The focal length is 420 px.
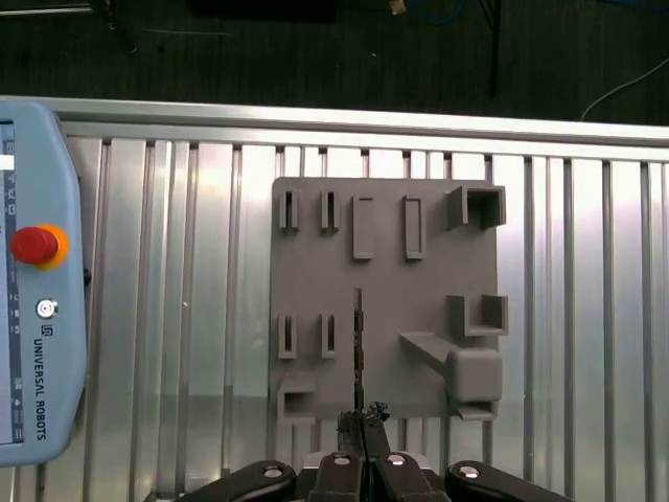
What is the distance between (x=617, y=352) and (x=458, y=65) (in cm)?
105.1

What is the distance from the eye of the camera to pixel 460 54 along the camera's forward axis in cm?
121.1

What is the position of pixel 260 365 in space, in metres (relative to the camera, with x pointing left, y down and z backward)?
(0.065, 0.097, -0.371)

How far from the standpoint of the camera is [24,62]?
1148 mm

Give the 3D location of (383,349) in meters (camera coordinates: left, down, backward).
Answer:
(-0.045, 0.084, -0.373)

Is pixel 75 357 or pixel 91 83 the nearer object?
pixel 75 357

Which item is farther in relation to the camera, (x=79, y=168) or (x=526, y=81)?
(x=526, y=81)

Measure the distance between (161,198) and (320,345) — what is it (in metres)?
0.20

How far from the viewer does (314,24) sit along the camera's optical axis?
3.888ft

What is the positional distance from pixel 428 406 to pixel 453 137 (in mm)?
253

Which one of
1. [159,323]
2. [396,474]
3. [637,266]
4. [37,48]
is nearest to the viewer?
[396,474]

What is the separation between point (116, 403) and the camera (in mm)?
362

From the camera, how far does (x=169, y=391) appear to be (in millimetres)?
366

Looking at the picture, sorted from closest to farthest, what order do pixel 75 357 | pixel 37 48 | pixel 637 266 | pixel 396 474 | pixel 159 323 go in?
1. pixel 396 474
2. pixel 75 357
3. pixel 159 323
4. pixel 637 266
5. pixel 37 48

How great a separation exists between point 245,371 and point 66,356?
5.61 inches

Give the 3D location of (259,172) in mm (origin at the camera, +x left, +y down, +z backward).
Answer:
(67, -77, -379)

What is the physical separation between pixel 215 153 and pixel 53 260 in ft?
0.53

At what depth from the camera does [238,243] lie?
1.229 ft

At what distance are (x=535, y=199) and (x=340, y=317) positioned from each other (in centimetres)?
21.8

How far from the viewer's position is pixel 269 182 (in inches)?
14.93

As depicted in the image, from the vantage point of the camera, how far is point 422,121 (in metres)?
0.39

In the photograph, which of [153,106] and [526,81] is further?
[526,81]

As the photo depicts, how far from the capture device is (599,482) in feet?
1.26
